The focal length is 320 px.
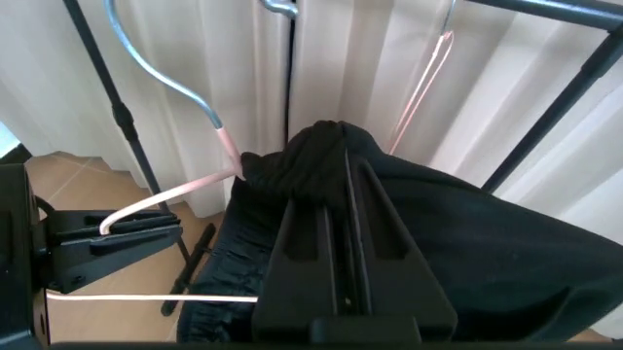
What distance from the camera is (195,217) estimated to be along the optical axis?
137.7cm

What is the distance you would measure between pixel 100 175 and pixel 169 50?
1.07 meters

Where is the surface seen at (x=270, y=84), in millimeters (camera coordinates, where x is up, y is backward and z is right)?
(223, -762, -96)

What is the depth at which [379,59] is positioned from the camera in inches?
26.63

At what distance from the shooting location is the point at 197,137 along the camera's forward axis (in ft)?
3.09

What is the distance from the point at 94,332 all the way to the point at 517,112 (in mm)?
1443

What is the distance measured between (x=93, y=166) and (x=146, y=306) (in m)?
0.78

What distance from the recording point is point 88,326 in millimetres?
1095

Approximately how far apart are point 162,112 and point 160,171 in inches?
12.35

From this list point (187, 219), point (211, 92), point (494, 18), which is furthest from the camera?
point (187, 219)

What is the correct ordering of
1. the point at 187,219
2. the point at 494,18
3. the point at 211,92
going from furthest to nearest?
the point at 187,219, the point at 211,92, the point at 494,18

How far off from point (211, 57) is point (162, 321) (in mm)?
956

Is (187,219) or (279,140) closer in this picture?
(279,140)

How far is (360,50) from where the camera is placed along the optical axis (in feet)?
2.20

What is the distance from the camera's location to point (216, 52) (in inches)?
28.25

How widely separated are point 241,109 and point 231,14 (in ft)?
0.84

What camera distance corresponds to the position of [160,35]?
0.69m

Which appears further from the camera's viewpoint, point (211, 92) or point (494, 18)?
point (211, 92)

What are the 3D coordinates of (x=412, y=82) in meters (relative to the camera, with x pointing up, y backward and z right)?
(0.208, -0.693, 0.228)

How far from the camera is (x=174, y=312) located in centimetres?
115.5

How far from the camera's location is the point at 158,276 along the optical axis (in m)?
1.23

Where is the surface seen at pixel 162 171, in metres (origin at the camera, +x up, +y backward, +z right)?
(0.015, -1.122, -0.530)
